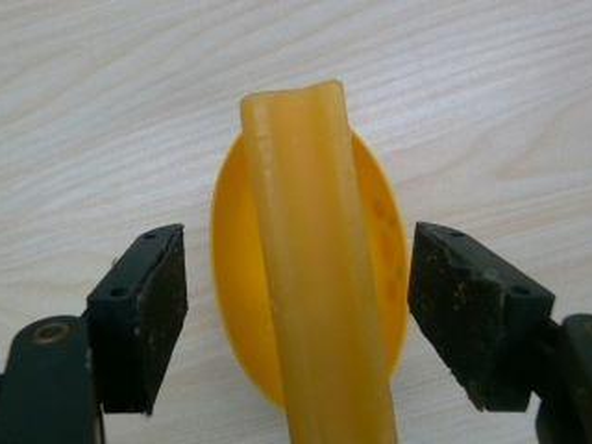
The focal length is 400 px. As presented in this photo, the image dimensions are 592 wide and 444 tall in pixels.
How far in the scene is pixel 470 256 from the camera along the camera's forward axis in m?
0.085

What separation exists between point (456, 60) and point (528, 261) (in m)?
0.114

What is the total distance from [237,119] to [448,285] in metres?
0.157

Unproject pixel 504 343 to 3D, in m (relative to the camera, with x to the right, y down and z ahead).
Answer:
(0.037, 0.021, 0.074)

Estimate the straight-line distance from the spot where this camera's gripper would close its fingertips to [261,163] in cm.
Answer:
2.7

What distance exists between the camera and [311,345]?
0.114 metres

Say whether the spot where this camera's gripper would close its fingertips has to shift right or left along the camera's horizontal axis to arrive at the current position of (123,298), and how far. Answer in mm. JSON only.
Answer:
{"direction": "left", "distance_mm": 31}

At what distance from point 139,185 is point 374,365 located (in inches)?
6.07

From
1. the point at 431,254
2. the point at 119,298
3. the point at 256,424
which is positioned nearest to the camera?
the point at 119,298

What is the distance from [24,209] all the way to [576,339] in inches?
9.37

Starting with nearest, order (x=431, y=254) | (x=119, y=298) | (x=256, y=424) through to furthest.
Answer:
(x=119, y=298) → (x=431, y=254) → (x=256, y=424)

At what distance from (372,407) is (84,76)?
21.4cm

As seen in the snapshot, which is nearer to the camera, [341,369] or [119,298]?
[119,298]

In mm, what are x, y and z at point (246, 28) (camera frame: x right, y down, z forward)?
(-27, -106, 217)

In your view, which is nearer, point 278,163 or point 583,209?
point 278,163

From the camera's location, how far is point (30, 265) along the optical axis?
205mm

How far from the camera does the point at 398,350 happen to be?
16.0cm

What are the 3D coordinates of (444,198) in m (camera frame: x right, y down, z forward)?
(0.078, -0.012, 0.218)

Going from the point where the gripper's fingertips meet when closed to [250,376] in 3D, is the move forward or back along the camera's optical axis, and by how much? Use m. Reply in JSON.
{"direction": "forward", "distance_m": 0.046}

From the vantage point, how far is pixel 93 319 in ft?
0.221

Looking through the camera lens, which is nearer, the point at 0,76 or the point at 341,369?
the point at 341,369

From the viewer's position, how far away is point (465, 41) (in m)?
0.223

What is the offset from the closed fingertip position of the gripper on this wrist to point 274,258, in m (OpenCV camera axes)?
(-0.007, 0.003, 0.002)

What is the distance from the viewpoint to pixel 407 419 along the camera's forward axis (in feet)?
0.695

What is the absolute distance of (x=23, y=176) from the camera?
207mm

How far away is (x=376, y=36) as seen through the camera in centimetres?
22.1

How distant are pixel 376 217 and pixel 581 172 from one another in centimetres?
13.0
